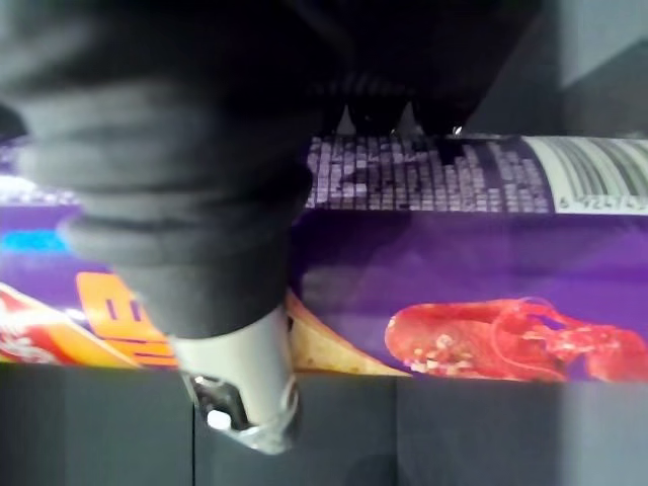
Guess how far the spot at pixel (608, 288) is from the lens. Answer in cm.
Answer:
7.2 cm.
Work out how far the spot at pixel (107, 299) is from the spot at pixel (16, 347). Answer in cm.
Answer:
3.5 cm.
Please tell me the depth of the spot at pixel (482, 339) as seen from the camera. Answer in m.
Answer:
0.078 m.
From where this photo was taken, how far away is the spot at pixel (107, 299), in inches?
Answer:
2.9 in.
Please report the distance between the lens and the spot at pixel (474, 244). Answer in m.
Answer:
0.073 m.
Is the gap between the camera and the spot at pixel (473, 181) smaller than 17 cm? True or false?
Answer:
True.
